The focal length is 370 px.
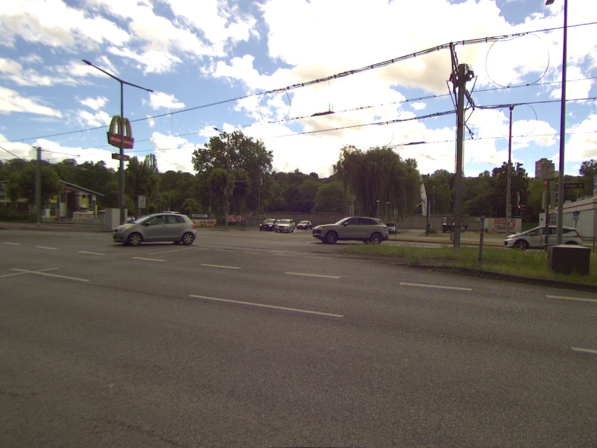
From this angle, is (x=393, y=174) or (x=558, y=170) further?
(x=393, y=174)

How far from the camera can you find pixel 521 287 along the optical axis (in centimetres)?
778

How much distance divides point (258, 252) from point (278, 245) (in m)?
4.37

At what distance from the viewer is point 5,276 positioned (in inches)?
333

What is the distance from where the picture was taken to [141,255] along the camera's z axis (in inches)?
497

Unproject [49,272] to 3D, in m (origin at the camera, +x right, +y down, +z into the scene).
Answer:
(-5.93, 1.12, 8.95)

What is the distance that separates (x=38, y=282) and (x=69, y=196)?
81143 millimetres

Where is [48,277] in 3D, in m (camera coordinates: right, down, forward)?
(-5.50, 1.14, 8.28)

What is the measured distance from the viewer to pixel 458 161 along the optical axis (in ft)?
52.1

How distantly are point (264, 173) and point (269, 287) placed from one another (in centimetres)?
6357

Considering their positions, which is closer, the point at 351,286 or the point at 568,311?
the point at 568,311

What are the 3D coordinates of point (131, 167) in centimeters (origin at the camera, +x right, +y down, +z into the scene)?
(-2305, -745, 5154)

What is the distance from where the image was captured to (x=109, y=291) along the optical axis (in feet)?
23.0

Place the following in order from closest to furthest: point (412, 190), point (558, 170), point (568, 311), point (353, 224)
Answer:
point (568, 311) < point (558, 170) < point (353, 224) < point (412, 190)

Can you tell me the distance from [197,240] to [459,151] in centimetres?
1312

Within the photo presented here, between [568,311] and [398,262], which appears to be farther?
[398,262]

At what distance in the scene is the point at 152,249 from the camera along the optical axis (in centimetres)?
1483

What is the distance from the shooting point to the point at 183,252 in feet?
45.1

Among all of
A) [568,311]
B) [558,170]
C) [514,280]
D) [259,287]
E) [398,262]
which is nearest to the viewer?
[568,311]

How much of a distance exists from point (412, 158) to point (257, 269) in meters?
62.5

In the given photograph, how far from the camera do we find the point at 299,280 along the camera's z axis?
8646mm

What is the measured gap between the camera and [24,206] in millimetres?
72329

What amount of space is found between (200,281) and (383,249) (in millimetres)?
9695
